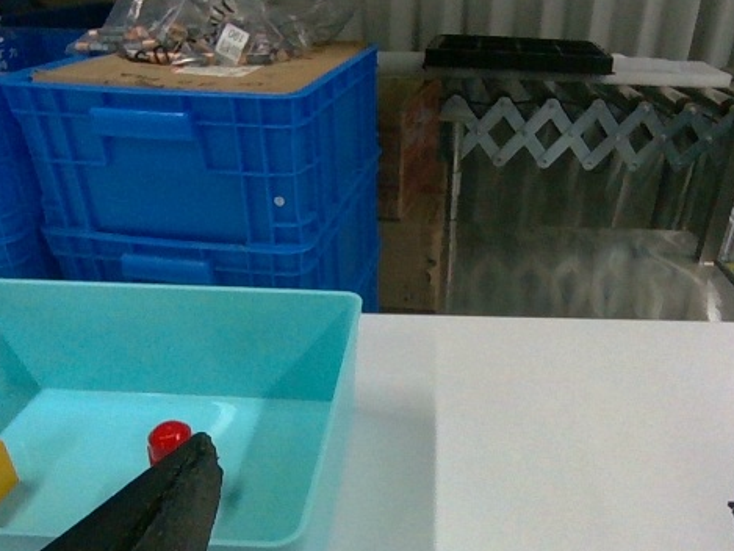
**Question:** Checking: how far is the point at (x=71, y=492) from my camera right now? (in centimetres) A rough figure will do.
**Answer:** 43

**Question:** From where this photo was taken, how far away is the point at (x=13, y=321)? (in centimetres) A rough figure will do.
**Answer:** 52

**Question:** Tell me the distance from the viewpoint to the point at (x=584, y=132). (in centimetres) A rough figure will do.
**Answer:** 153

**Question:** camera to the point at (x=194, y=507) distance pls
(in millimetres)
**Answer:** 88

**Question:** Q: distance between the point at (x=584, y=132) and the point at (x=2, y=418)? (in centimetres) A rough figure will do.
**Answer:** 138

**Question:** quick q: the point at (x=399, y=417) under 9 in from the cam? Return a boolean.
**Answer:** false

